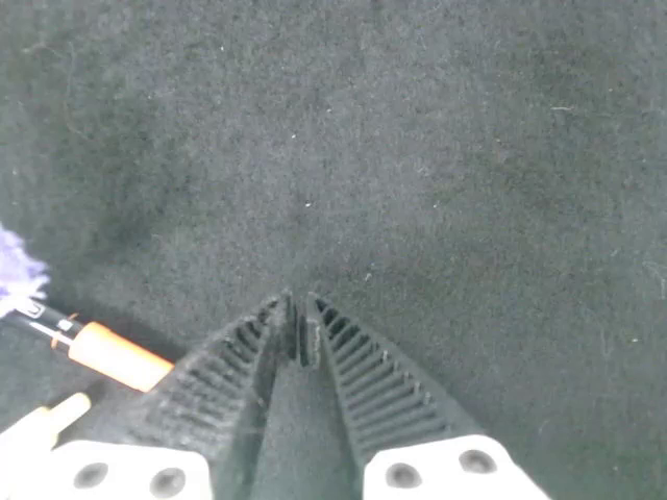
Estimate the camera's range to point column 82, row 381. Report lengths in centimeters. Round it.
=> 13 centimeters
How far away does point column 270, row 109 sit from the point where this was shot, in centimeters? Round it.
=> 14 centimeters
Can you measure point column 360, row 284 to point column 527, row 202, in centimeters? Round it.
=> 6 centimeters
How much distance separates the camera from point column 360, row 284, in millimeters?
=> 139 millimeters
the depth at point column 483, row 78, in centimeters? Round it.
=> 15 centimeters
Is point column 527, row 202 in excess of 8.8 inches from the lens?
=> No
